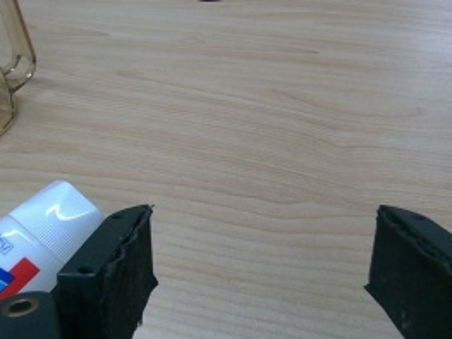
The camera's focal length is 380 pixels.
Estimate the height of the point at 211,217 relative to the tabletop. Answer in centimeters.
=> 0.0 cm
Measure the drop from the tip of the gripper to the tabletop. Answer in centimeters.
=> 6.0 cm
